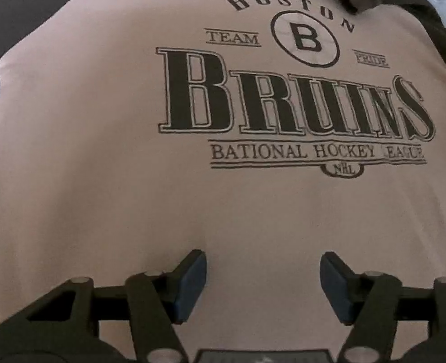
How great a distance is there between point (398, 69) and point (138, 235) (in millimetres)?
261

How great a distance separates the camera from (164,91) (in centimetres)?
19.3

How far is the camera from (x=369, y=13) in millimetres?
296

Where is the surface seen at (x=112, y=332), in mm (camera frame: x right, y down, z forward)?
(-50, 66, 132)

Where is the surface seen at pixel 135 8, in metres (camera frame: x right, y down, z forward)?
(-0.065, -0.122, 0.212)

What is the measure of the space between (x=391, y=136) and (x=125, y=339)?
0.22 m

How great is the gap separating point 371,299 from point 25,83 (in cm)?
20.1

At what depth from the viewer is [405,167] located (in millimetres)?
222

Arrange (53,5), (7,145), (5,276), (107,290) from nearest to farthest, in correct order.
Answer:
(107,290)
(5,276)
(7,145)
(53,5)

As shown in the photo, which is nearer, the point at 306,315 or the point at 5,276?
the point at 5,276

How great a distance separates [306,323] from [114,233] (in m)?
0.11

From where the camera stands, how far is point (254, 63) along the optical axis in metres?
0.22

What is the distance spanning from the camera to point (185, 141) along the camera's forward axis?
185 millimetres

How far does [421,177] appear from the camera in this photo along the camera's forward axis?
0.22 meters

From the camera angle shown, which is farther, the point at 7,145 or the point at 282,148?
the point at 282,148

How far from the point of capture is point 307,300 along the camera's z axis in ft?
0.55

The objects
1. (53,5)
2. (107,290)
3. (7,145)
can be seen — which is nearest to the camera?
(107,290)

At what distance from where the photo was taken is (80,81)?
0.18m

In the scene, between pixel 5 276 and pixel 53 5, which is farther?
pixel 53 5

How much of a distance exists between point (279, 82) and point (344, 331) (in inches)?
6.42

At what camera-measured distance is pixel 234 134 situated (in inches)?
7.66

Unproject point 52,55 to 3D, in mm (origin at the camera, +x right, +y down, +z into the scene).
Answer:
(-108, -77, 180)

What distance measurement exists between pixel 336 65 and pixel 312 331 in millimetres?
194
